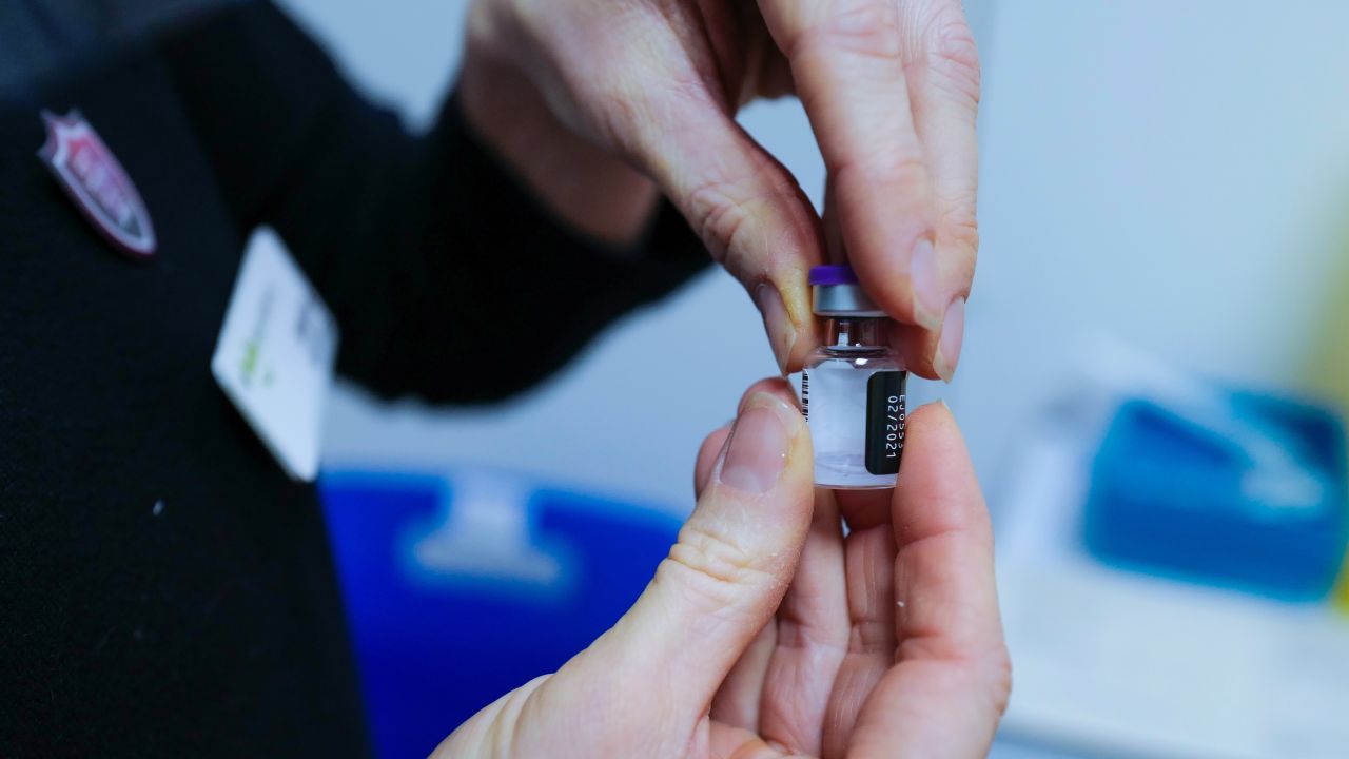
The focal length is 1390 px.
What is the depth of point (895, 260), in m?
0.222
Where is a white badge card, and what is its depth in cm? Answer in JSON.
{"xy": [278, 354], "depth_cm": 31.0}
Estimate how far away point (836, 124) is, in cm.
22.5
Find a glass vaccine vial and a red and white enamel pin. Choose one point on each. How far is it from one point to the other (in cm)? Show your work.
Glass vaccine vial: at (853, 388), depth ~ 24.1 cm
Red and white enamel pin: at (97, 183), depth ~ 26.2 cm
Difference in the image plane ~ 14.5 cm
Depth difference = 26.2 - 24.1 = 2.1 cm
Total distance = sqrt(difference in the image plane**2 + depth difference**2) = sqrt(14.5**2 + 2.1**2) = 14.7 cm
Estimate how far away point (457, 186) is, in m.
0.370
